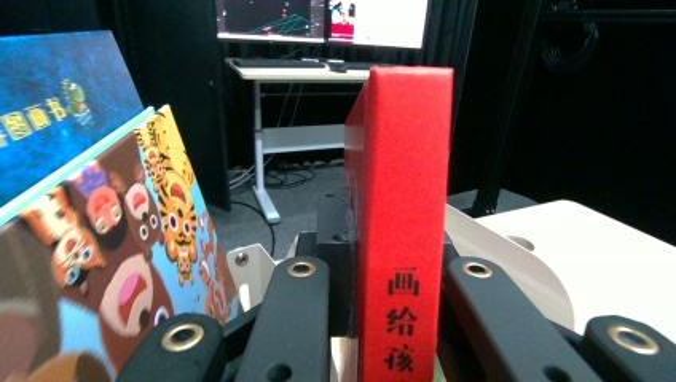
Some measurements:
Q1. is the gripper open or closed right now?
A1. it's partly open, with its fingers on either side of the red item.

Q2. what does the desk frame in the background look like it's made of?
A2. it looks like white painted metal.

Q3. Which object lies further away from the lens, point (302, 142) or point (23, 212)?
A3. point (302, 142)

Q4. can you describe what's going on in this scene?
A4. a gripper with dark fingers is in front, with a red book-like item with black chinese characters on its spine between them. on the left are a blue cover and a colorful one with cartoon animals, and on the right is a white surface. behind them there's a white desk with lit screens above it, surrounded by dark curtains.

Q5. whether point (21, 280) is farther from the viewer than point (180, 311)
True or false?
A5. False.

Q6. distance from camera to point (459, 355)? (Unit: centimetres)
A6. 6.8

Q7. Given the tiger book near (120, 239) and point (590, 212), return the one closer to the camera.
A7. tiger book near (120, 239)

